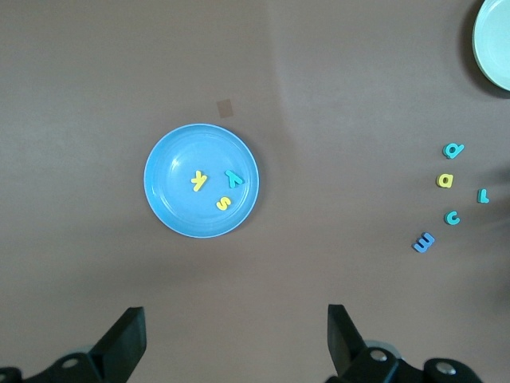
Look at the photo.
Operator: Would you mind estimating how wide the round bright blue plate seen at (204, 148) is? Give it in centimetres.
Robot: 19.5 cm
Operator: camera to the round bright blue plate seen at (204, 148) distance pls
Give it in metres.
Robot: 0.541 m
